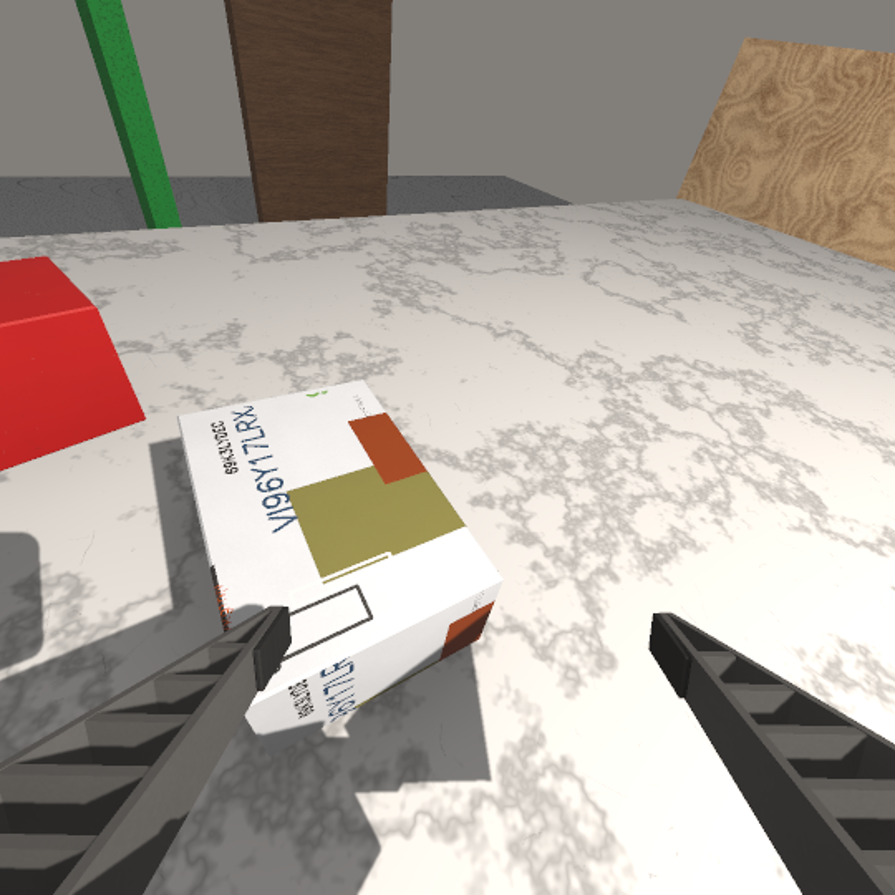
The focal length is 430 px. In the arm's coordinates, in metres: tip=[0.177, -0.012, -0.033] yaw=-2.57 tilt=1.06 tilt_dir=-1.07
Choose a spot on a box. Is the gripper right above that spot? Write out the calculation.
Box: at (332, 549)
Spot straight below the gripper: (441, 707)
Error right in the image ≈ -0.039 m
Error up in the image ≈ 0.028 m
Image right, in the arm's axes = (cos(yaw), sin(yaw)) = (cos(-2.57), sin(-2.57)) = (-0.841, -0.541)
Image up, in the arm's axes = (-sin(yaw), cos(yaw)) = (0.541, -0.841)
Move = error right × image right + error up × image up = -0.039 × (-0.841, -0.541) + 0.028 × (0.541, -0.841) = (0.048, -0.002) m
Target = tip + move = (0.177, -0.012) + (0.048, -0.002) = (0.225, -0.014) m
Distance to move = √(0.048² + (-0.002)²) = 0.048 m
Lined up (within 0.02 m)? 0.048 ≥ 0.02, so no
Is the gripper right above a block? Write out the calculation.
Block: at (2, 357)
Spot straight below the gripper: (441, 707)
Error right in the image ≈ -0.179 m
Error up in the image ≈ 0.095 m
Image right, in the arm's axes = (cos(yaw), sin(yaw)) = (cos(-2.57), sin(-2.57)) = (-0.841, -0.541)
Image up, in the arm's axes = (-sin(yaw), cos(yaw)) = (0.541, -0.841)
Move = error right × image right + error up × image up = -0.179 × (-0.841, -0.541) + 0.095 × (0.541, -0.841) = (0.202, 0.017) m
Target = tip + move = (0.177, -0.012) + (0.202, 0.017) = (0.379, 0.005) m
Distance to move = √(0.202² + 0.017²) = 0.203 m
Lined up (within 0.02 m)? 0.203 ≥ 0.02, so no
